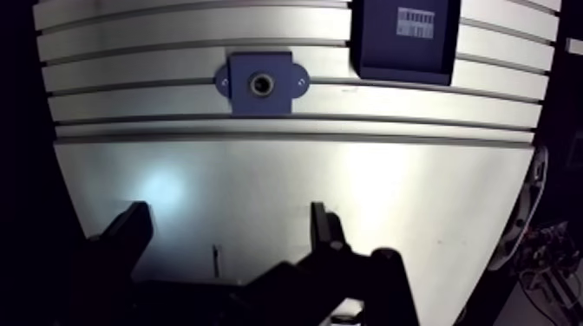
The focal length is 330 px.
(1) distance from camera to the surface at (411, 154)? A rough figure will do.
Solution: The camera is 46 centimeters from the surface at (411, 154).
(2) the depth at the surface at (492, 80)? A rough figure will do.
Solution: The camera is 41 centimeters from the surface at (492, 80).
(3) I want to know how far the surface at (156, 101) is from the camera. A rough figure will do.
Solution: 43 centimeters.
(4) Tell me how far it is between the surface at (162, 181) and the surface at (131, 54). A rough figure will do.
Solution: Just about 19 centimeters.
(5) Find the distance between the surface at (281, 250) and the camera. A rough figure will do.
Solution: I'd say 54 centimeters.
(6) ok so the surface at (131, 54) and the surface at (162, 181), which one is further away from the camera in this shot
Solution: The surface at (162, 181) sits farther back.
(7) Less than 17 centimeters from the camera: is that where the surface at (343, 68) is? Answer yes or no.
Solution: No
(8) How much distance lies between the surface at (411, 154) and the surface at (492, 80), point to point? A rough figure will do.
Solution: roughly 17 centimeters
